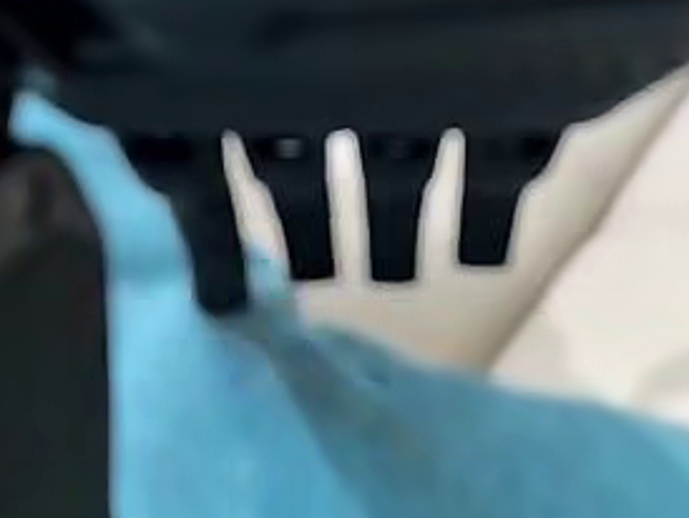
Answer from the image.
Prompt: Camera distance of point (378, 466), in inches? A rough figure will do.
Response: Approximately 5 in

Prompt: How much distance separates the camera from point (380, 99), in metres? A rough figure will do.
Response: Approximately 0.07 m

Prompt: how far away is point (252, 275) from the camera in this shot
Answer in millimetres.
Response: Approximately 140 mm

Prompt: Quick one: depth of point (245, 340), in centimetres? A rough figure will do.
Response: Approximately 14 cm

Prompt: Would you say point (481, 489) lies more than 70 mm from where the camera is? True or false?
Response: True

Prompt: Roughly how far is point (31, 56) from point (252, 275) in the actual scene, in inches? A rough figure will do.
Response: Approximately 3 in

